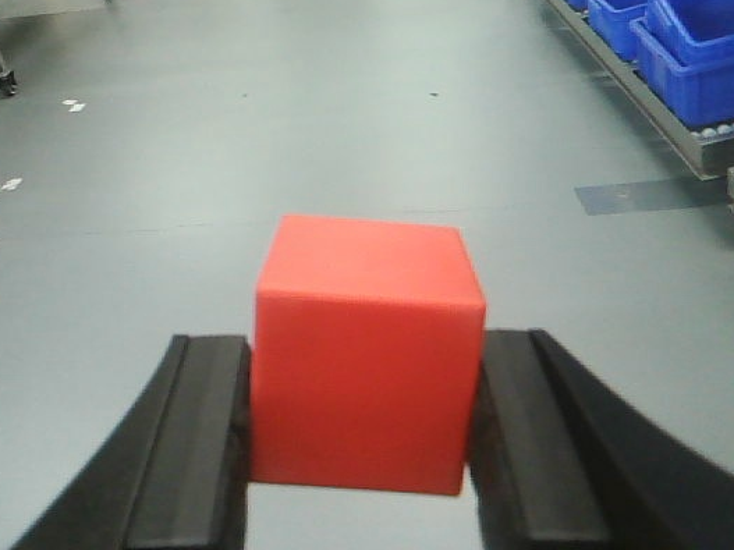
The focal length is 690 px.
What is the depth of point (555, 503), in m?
0.086
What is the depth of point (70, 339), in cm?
159.5
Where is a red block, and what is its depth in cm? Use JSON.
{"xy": [372, 307], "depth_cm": 10.1}
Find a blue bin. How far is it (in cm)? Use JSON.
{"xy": [706, 93], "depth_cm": 157.7}
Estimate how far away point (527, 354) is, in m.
0.109
